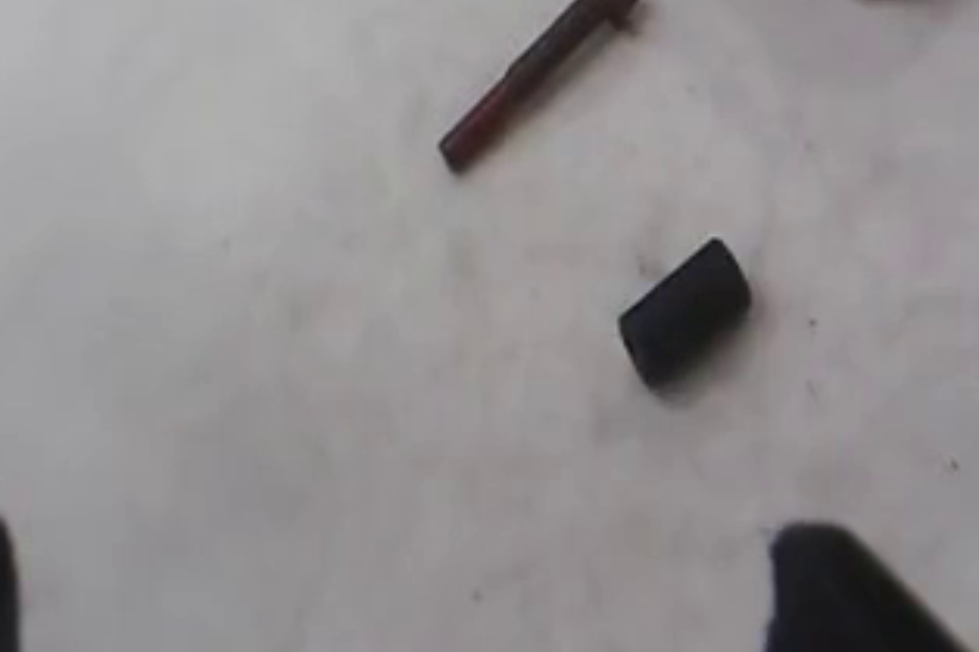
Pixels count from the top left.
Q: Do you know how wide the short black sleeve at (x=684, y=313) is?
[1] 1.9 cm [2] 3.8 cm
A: 1
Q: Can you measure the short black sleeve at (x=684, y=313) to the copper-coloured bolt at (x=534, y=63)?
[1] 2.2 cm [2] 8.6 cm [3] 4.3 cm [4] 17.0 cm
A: 2
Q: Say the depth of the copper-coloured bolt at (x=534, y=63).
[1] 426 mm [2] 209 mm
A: 1
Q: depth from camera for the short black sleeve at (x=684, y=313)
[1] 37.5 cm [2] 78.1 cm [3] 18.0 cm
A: 1
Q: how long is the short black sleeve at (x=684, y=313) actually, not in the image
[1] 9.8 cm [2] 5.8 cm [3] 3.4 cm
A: 3
